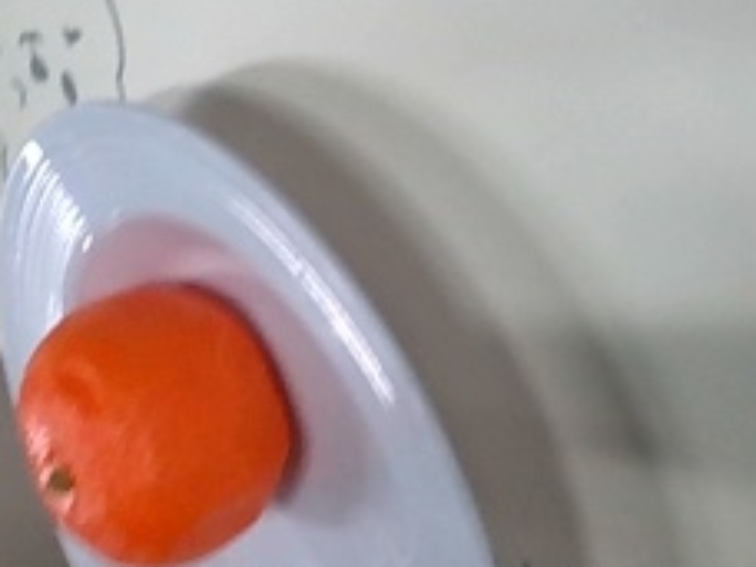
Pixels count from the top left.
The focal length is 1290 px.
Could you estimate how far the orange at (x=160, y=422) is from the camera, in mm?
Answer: ~322 millimetres.
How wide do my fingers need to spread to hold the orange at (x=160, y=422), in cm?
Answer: ~6.7 centimetres.
